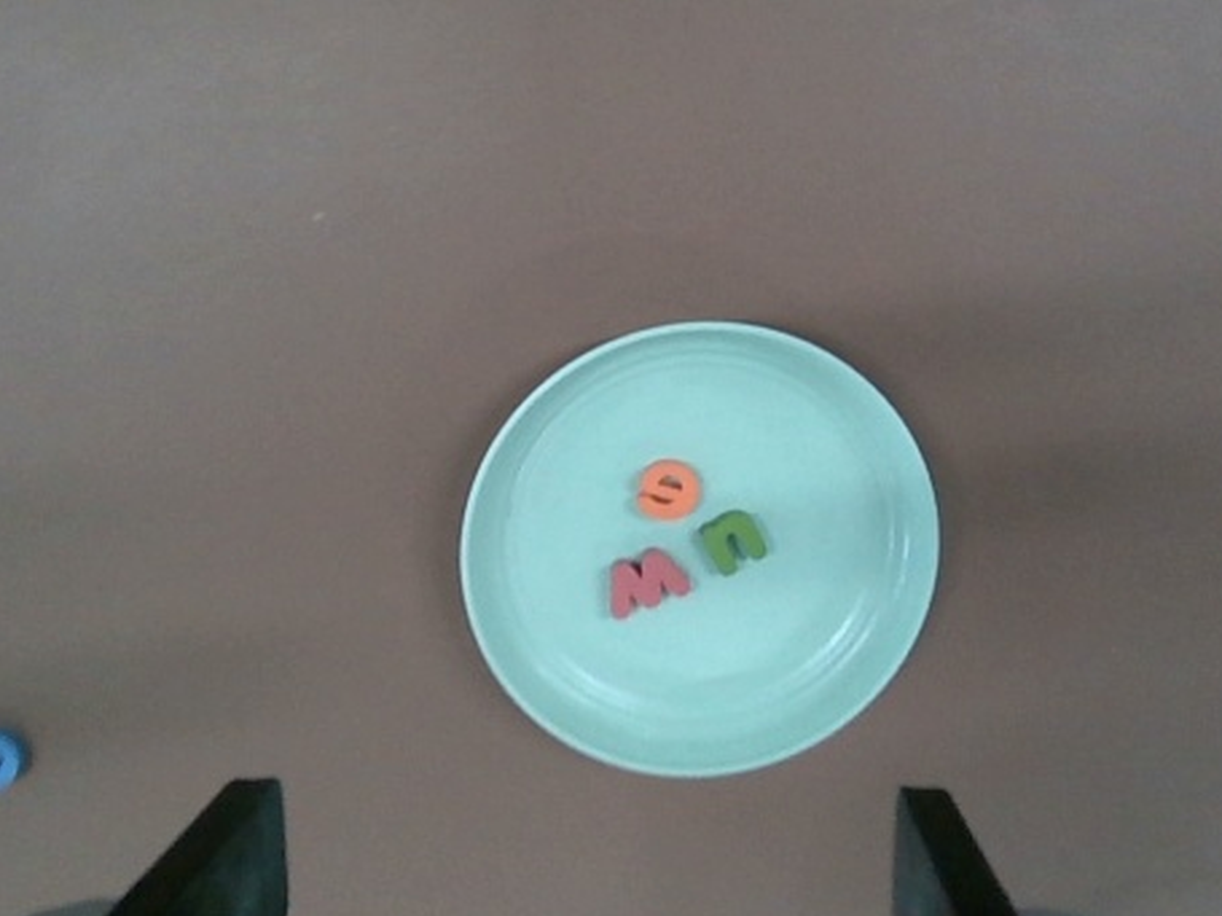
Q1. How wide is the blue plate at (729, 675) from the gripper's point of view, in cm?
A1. about 19.8 centimeters

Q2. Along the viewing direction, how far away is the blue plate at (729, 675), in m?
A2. about 0.464 meters

